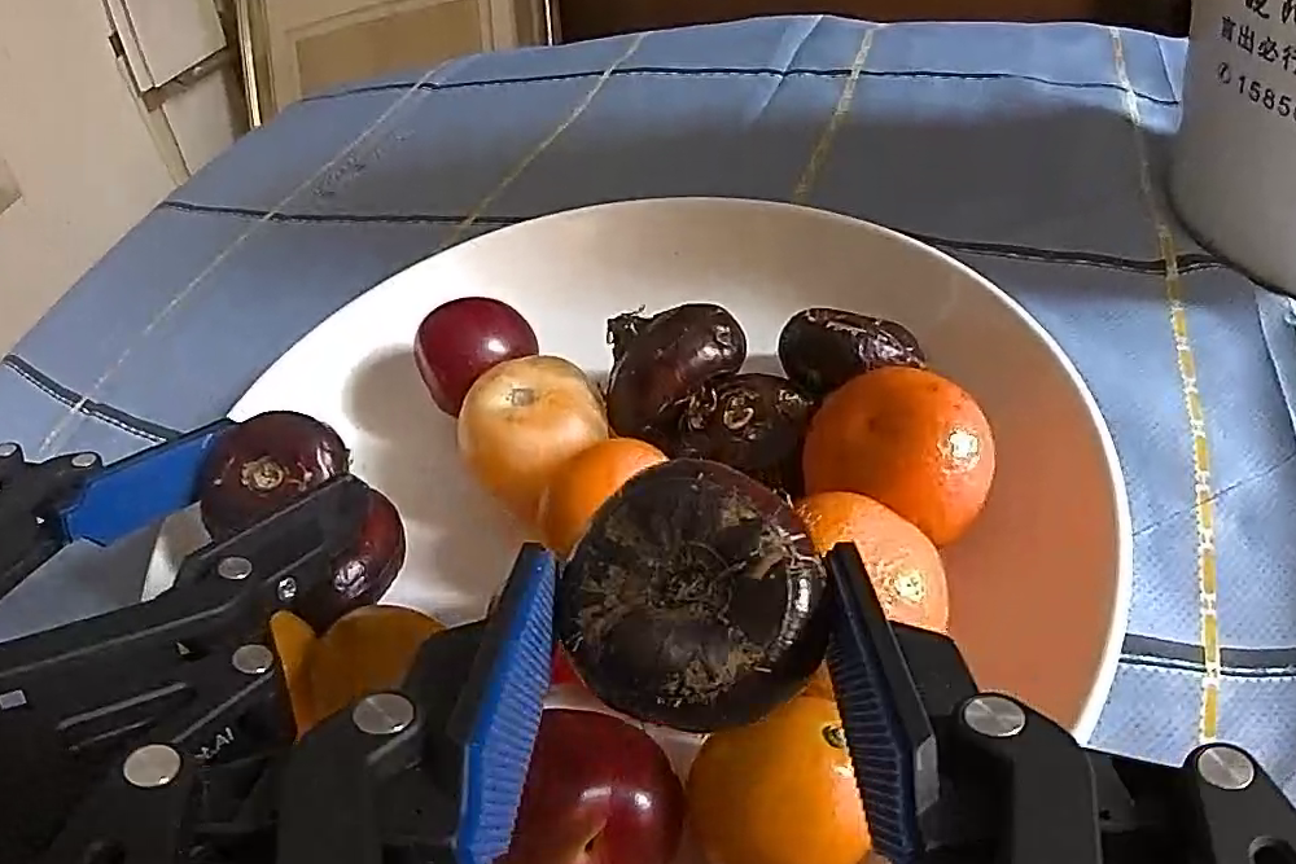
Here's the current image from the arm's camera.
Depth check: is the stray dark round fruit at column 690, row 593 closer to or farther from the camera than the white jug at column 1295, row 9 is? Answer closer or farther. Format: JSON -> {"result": "closer"}
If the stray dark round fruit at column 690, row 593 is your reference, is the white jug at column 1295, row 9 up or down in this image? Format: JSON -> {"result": "up"}
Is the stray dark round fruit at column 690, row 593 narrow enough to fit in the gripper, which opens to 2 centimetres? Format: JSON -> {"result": false}
